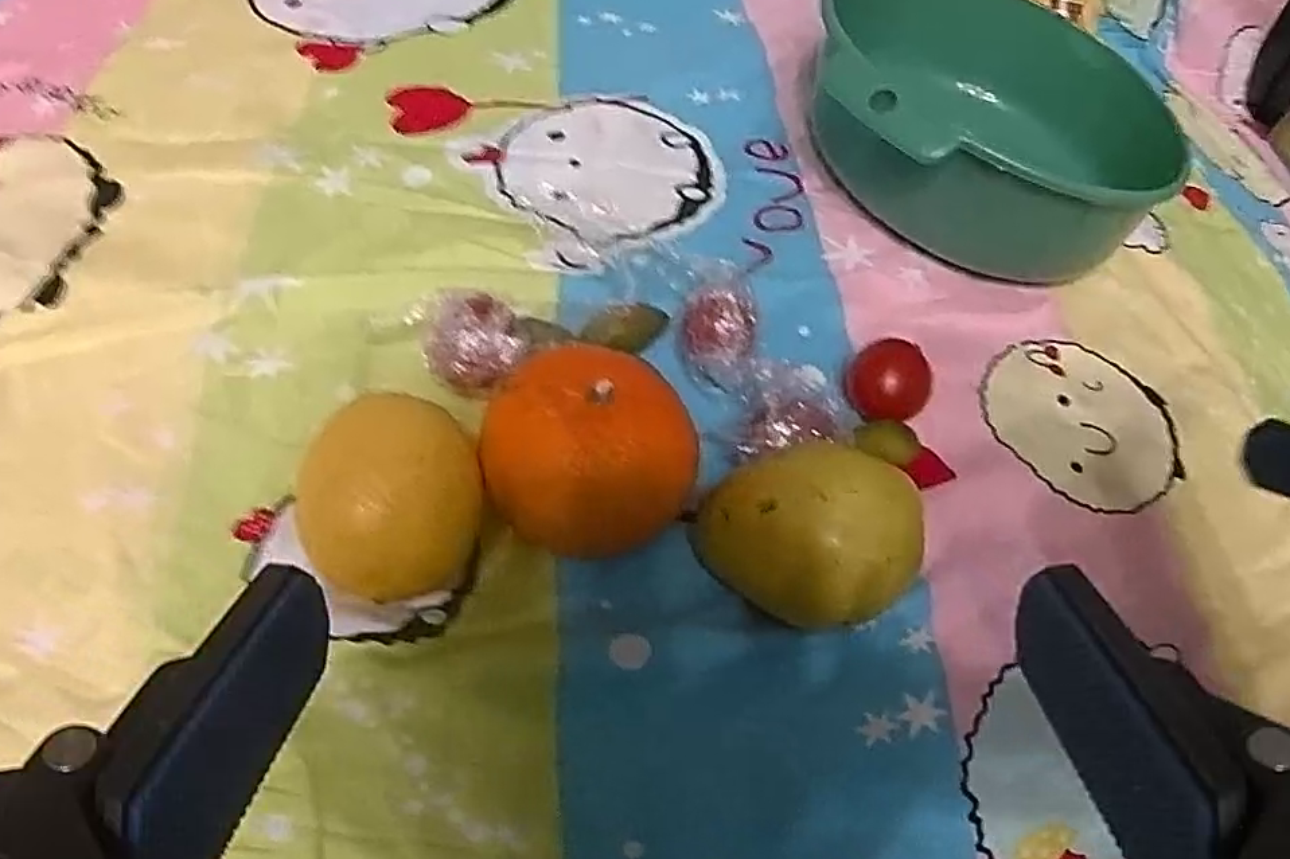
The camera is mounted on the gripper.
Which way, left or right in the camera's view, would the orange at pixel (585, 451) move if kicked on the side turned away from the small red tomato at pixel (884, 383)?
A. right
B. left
A
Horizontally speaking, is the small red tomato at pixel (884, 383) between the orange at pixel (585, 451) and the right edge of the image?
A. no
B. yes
B
